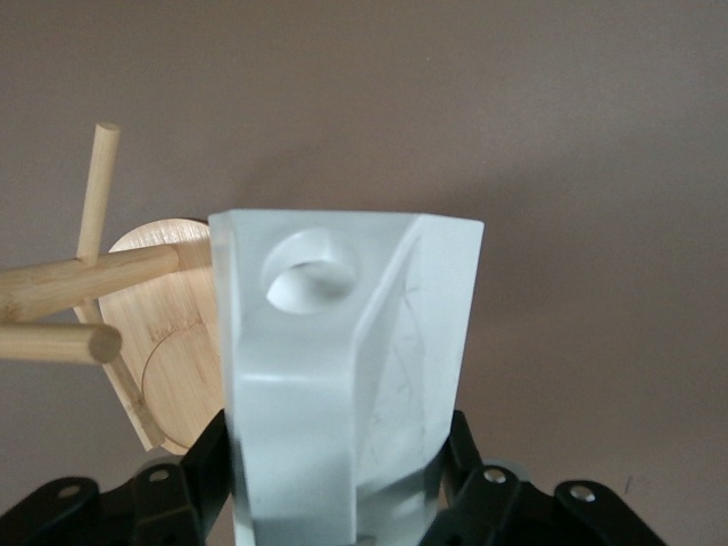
lens-to-cup seen at (x=341, y=364) distance (cm) = 8.2
the point at (x=232, y=251) distance to camera (cm) = 10.1
closer one (the point at (x=491, y=127), the point at (x=294, y=364)) = point at (x=294, y=364)
viewer distance to the point at (x=233, y=122) (cm) = 36.6
